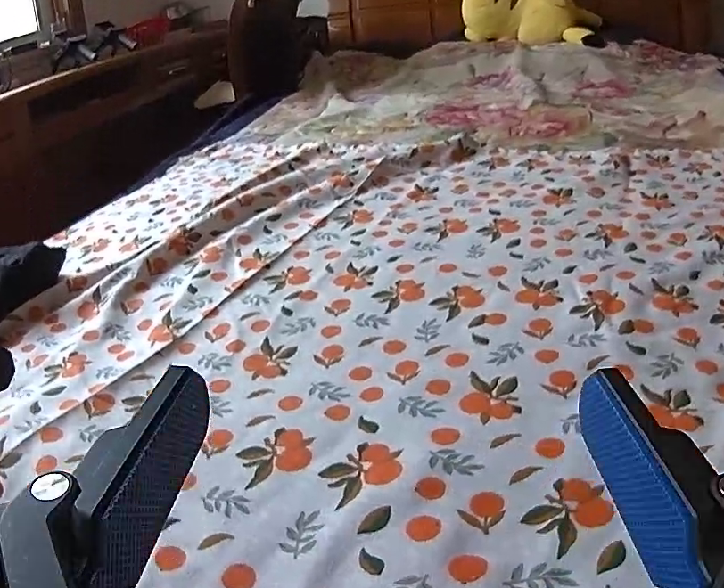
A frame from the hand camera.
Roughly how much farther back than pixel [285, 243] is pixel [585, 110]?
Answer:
About 364 millimetres.
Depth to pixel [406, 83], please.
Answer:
About 1442 millimetres.
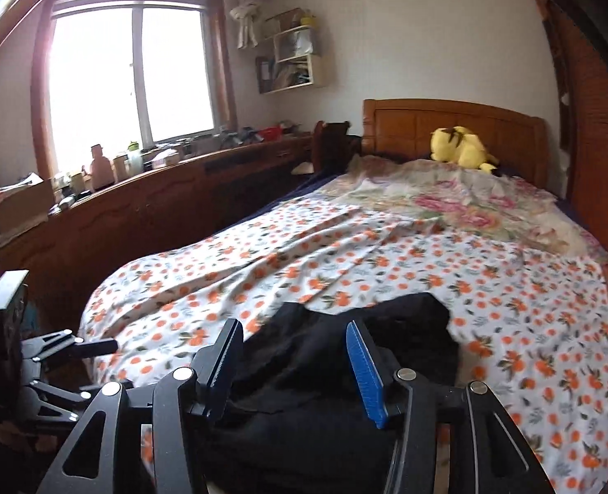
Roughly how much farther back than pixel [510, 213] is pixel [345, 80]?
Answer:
About 721 millimetres.
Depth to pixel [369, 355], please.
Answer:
About 85 millimetres.
